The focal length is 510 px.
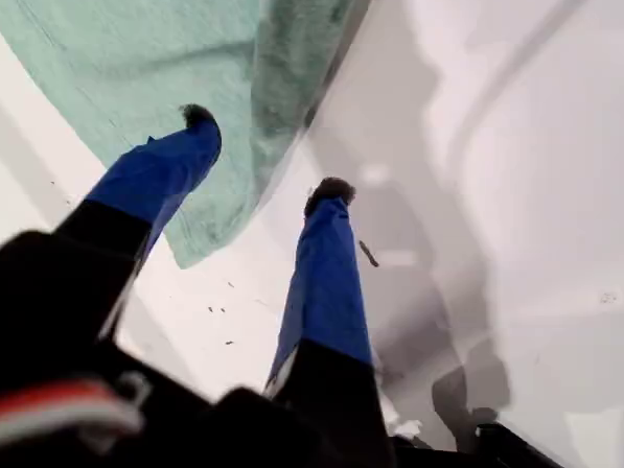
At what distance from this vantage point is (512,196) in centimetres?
21.4

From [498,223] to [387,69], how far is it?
80mm

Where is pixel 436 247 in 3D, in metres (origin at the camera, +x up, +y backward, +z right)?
(-0.006, -0.242, 0.058)

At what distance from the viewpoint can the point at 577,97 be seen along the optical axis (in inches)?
7.31

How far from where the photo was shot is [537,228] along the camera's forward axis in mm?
216

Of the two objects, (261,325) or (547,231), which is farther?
(261,325)

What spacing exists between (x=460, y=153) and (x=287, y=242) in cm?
10.2

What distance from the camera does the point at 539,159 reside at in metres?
0.202

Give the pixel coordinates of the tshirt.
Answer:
(133, 40)

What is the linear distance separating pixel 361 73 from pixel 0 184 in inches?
9.75

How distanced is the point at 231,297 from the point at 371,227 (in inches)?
4.17

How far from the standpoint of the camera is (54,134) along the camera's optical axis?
0.940 ft

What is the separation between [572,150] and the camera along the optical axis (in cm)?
19.6

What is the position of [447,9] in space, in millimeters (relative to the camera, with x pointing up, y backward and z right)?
(82, -188, 50)

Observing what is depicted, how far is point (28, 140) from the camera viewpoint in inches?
11.67

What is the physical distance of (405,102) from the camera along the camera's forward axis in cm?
21.3

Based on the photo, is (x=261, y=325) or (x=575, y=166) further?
(x=261, y=325)
